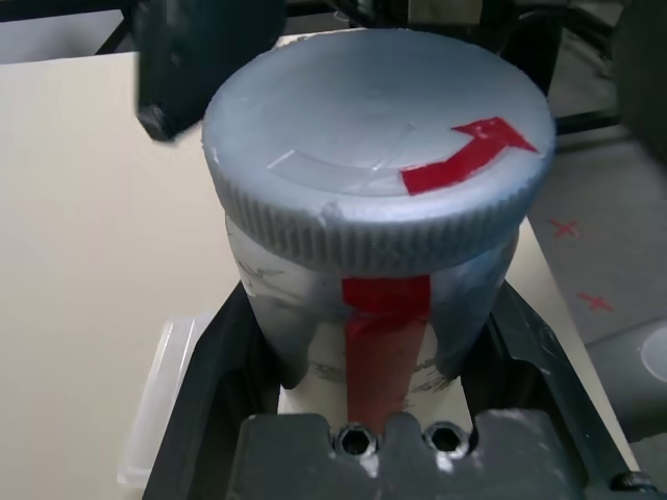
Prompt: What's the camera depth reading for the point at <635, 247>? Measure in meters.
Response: 1.071

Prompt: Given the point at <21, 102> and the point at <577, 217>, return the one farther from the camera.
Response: point at <577, 217>

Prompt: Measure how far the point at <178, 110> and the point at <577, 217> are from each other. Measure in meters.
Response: 1.285

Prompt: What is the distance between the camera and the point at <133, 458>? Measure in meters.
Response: 0.226

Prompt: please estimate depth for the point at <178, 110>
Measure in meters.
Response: 0.092

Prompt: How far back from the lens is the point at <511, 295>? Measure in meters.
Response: 0.103

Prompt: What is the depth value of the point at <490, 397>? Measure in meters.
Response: 0.092

